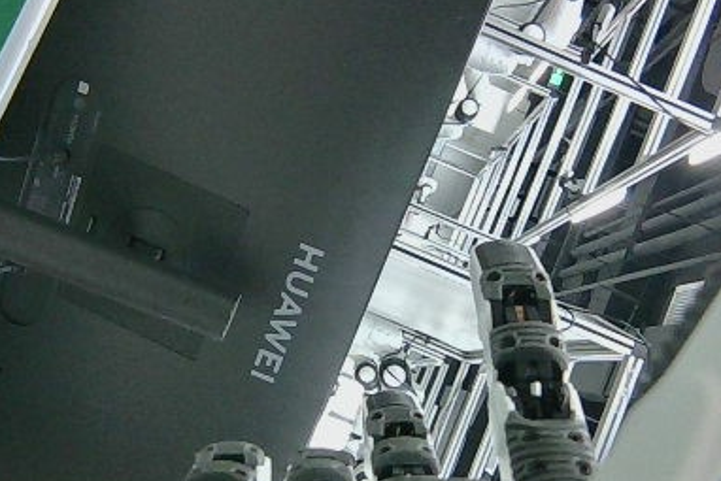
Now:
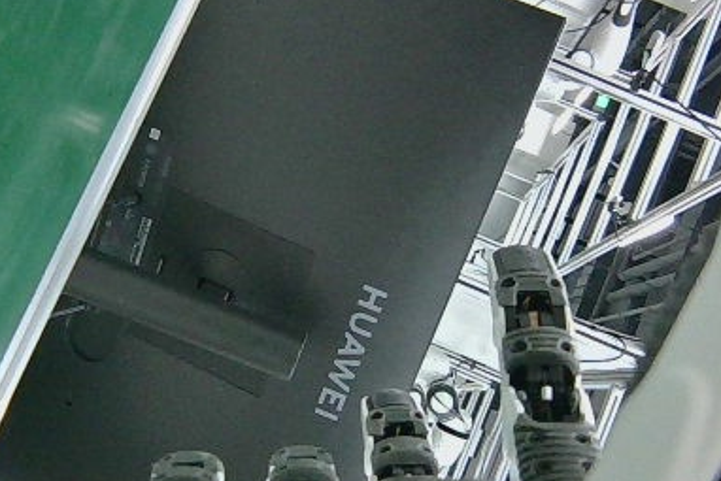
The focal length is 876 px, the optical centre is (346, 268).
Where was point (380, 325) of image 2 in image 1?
[317, 285]
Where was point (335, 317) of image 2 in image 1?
[270, 277]
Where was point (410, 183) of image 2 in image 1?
[347, 139]
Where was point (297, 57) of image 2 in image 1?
[230, 8]
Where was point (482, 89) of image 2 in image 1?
[420, 42]
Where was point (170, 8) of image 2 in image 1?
out of view
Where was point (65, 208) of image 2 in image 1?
out of view
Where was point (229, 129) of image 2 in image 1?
[161, 82]
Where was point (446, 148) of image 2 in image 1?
[384, 103]
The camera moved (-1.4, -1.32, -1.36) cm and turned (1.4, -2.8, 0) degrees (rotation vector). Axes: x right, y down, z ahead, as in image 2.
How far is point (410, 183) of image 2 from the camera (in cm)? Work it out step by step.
In image 1: (347, 139)
Lens distortion: small
With the camera's turn undone = (347, 139) rotated by (-1.4, 2.8, 0) degrees = (390, 161)
Disparity in y = 161 - 183 = -22 px
Pixels from centre = 161 - 268 = -107 px
Depth = (focal length * move down - pixels from centre * move ahead) / disparity = (876 * (-1.32) - (-107) * (-1.36)) / (-22) = (-1156.32 - 145.52) / (-22) = -1301.84 / (-22) = 59.2 cm
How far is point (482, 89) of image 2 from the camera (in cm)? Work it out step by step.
In image 1: (420, 42)
Lens distortion: small
With the camera's turn undone = (420, 42) rotated by (-1.4, 2.8, 0) degrees = (463, 64)
Disparity in y = 64 - 89 = -25 px
Pixels from centre = 64 - 268 = -204 px
Depth = (focal length * move down - pixels from centre * move ahead) / disparity = (876 * (-1.32) - (-204) * (-1.36)) / (-25) = (-1156.32 - 277.44) / (-25) = -1433.76 / (-25) = 57.4 cm
